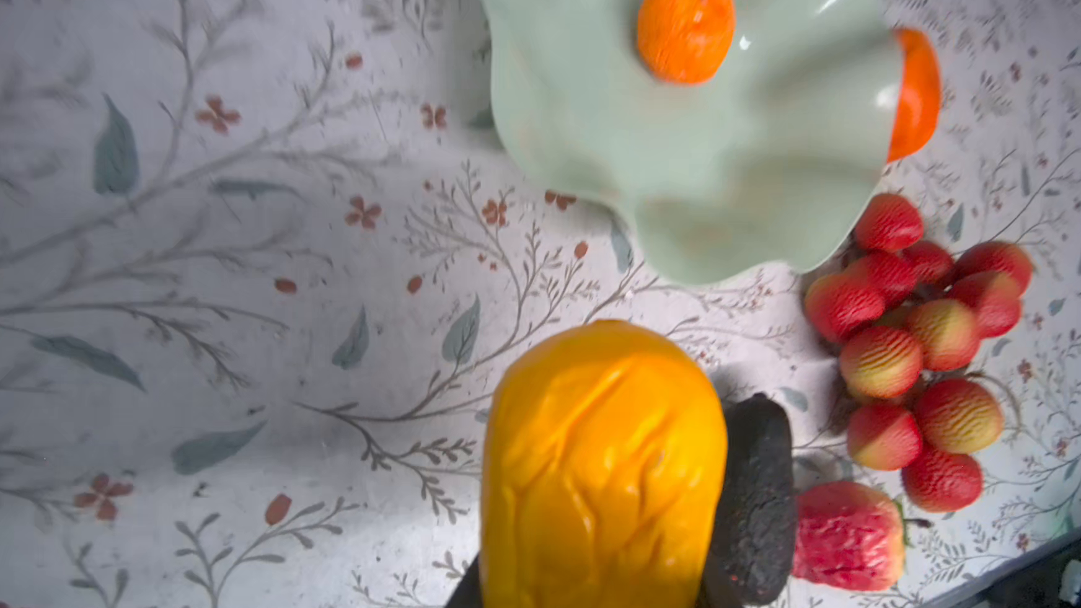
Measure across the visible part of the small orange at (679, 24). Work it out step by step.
Physical span: about 5.0 cm
Edges: (636, 39), (734, 6)
Span in the image = sqrt((734 - 636)^2 + (39 - 6)^2) = 103 px
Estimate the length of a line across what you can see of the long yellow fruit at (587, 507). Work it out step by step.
Physical span: about 3.8 cm
Edges: (481, 506), (714, 510)
Span in the image = sqrt((714 - 481)^2 + (510 - 506)^2) = 233 px
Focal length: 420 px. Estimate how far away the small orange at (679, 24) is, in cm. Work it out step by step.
Distance from the camera = focal length * physical span / span in the image = 420 * 5.0 / 103 = 20.4 cm
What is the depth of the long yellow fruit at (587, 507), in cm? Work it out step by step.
Distance from the camera = focal length * physical span / span in the image = 420 * 3.8 / 233 = 6.8 cm
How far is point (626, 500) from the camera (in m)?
0.065
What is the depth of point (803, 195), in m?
0.208
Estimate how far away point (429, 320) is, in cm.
19.2
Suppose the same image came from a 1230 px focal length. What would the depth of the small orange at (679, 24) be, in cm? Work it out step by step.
Distance from the camera = focal length * physical span / span in the image = 1230 * 5.0 / 103 = 59.7 cm
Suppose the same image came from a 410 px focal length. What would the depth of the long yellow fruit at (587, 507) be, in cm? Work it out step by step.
Distance from the camera = focal length * physical span / span in the image = 410 * 3.8 / 233 = 6.7 cm
